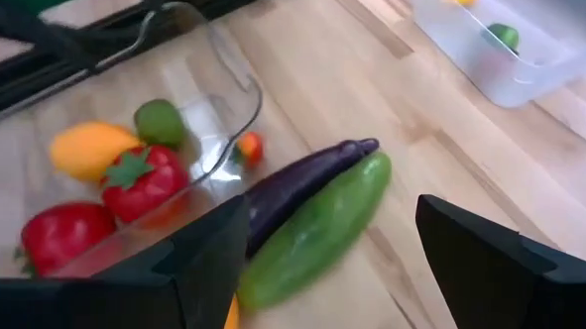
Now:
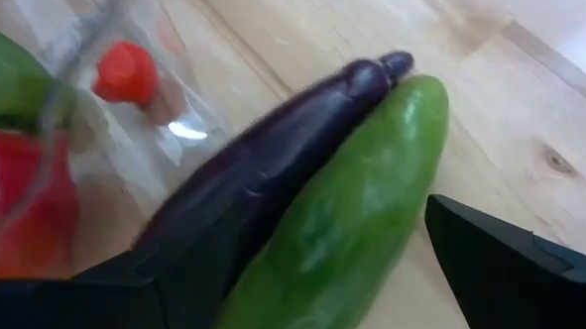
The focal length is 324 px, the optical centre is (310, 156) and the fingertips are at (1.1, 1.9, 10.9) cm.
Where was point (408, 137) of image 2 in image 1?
[365, 180]
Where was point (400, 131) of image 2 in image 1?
[361, 177]
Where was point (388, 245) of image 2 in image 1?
[344, 234]
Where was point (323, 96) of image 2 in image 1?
[325, 156]
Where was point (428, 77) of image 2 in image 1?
[383, 154]
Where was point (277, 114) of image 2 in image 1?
[301, 161]
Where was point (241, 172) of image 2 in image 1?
[280, 186]
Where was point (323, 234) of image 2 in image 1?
[314, 221]
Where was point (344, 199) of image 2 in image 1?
[325, 206]
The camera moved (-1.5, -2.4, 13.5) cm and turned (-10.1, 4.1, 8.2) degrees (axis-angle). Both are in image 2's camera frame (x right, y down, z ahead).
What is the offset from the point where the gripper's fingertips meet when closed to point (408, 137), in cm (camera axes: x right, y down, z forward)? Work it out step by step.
Match in image 1: (365, 180)
Lens distortion: small
Without the rotation = (365, 180) rotated by (10.1, -4.1, -8.2) degrees = (340, 117)
Parallax in x = 340 − 408 = -68 px
Pixels from centre = 340 − 310 = 30 px
Depth = (focal length × move right − pixels from centre × move ahead) / parallax = (324 × (-1.5) − 30 × 13.5) / (-68) = (-486 − 405) / (-68) = -891 / (-68) = 13.1 cm
Right of the camera = (x − centre x) × depth / focal length = (408 − 310) × 13.1 / 324 = 4.0 cm
Down from the camera = (y − centre y) × depth / focal length = (137 − 156) × 13.1 / 324 = -0.8 cm
From the fingertips = (right, down, depth) − fingertips = (4.0, -0.8, 13.1) − (1.1, 1.9, 10.9) = (2.9, -2.7, 2.2) cm
Between the fingers? no
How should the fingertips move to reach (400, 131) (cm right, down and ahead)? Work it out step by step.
Match in image 1: (361, 177)
Lens distortion: small
Without the rotation = (361, 177) rotated by (10.1, -4.1, -8.2) degrees = (336, 114)
Parallax in x = 336 − 400 = -64 px
Pixels from centre = 336 − 310 = 26 px
Depth = (focal length × move right − pixels from centre × move ahead) / parallax = (324 × (-1.5) − 26 × 13.5) / (-64) = (-486 − 351) / (-64) = -837 / (-64) = 13.1 cm
Right of the camera = (x − centre x) × depth / focal length = (400 − 310) × 13.1 / 324 = 3.6 cm
Down from the camera = (y − centre y) × depth / focal length = (131 − 156) × 13.1 / 324 = -1.0 cm
From the fingertips = (right, down, depth) − fingertips = (3.6, -1.0, 13.1) − (1.1, 1.9, 10.9) = (2.5, -2.9, 2.2) cm
Between the fingers? no
